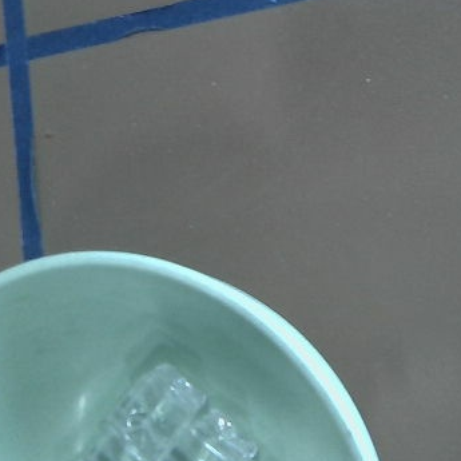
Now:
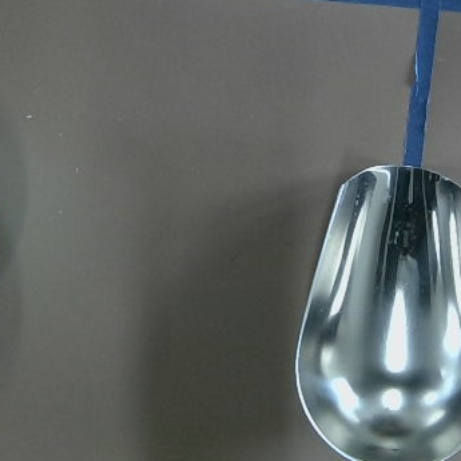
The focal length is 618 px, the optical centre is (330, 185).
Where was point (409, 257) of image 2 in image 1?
out of view
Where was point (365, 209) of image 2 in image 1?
out of view
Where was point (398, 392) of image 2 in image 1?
out of view
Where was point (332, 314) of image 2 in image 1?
out of view
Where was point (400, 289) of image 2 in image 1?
out of view
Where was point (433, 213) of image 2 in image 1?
out of view
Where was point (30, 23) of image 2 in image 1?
out of view
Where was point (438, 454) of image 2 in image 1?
out of view
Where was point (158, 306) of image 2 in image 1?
out of view
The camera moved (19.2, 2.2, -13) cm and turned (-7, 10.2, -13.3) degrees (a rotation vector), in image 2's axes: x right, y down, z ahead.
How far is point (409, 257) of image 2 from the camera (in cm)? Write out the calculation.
In image 1: out of view, so can't triangulate
Depth ≈ 31.6 cm
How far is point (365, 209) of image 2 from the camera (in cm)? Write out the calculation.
In image 1: out of view, so can't triangulate
Depth ≈ 32.0 cm
